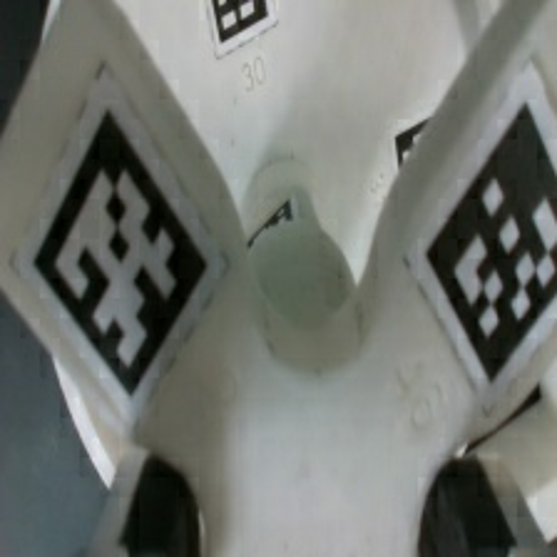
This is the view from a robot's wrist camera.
Between the spot at <230, 443> and the spot at <65, 448>, the one more in the foreground is the spot at <230, 443>.
The spot at <433, 46> is at a depth of 15.3 cm.
From the spot at <207, 210> to the spot at <230, 443> it is 2.4 cm.
Seen from the camera, the spot at <294, 436> lies at a depth of 6.9 cm.
